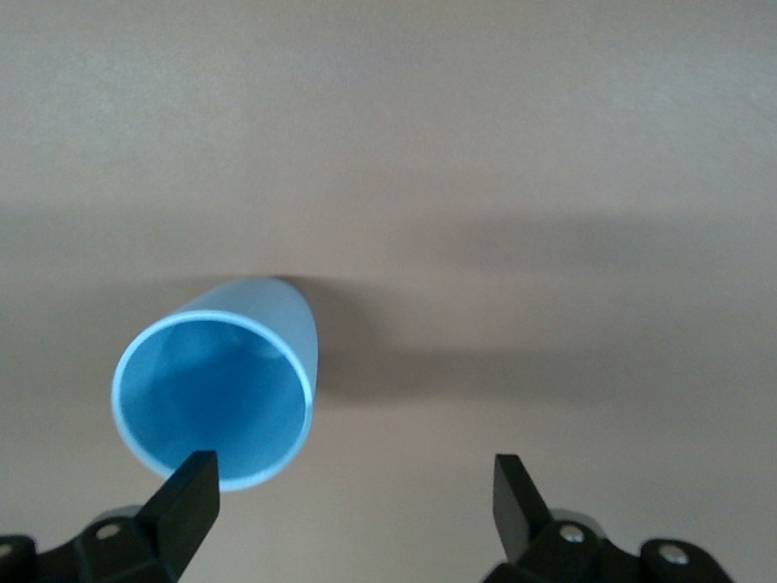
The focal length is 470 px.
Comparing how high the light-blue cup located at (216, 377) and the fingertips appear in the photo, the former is higher.
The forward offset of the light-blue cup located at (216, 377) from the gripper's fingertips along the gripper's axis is 10.0 centimetres.
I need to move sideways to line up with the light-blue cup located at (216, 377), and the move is 8.6 centimetres left.
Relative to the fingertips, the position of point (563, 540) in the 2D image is lower.
